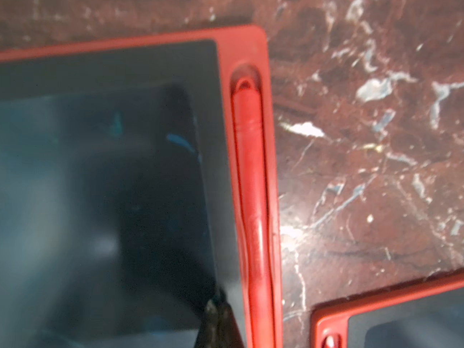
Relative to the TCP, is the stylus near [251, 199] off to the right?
Yes.
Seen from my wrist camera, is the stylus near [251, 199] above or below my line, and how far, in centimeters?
4.2 up
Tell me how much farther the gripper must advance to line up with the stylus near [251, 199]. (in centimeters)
1.1
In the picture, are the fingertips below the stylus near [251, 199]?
Yes.
